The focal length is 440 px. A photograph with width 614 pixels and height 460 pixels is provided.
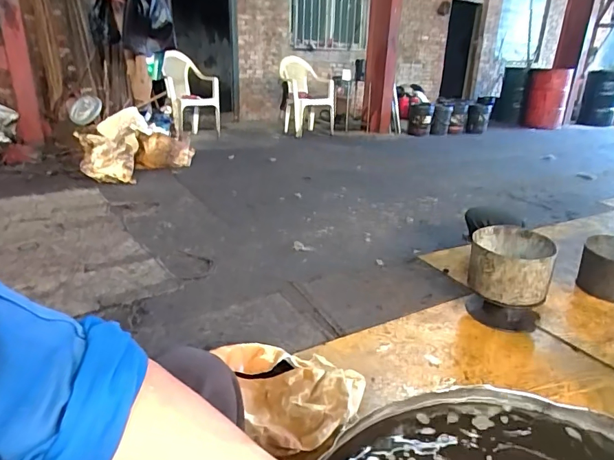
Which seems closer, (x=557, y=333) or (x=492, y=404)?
(x=492, y=404)

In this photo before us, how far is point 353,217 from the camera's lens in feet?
7.826

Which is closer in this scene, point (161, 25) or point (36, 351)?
point (36, 351)

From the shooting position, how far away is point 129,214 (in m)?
2.201

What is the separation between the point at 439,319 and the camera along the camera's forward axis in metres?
1.561

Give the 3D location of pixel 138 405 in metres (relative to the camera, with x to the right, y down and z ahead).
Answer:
(-0.121, 0.127, 0.321)

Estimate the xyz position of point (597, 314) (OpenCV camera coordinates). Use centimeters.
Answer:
(107.3, 31.5, 155.9)

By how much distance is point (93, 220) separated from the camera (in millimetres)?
2157

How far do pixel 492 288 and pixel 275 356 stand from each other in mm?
785

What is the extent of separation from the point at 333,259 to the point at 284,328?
51.9cm

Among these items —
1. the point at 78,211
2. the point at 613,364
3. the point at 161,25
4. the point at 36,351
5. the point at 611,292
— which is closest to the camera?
the point at 36,351

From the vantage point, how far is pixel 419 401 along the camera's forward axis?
2.113 ft

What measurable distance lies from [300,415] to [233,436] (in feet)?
2.336

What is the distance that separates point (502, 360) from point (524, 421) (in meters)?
0.785

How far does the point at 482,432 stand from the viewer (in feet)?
1.998

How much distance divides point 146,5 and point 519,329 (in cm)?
231.8

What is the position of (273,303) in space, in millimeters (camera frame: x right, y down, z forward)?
(-121, 277, 1631)

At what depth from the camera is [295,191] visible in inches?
103.07

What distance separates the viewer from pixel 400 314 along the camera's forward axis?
1569 millimetres

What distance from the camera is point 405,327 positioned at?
1.505 meters

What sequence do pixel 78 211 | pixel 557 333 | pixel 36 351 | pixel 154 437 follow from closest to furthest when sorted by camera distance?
pixel 36 351 < pixel 154 437 < pixel 557 333 < pixel 78 211

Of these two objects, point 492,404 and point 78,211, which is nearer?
point 492,404

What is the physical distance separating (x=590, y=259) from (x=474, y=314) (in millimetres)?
570
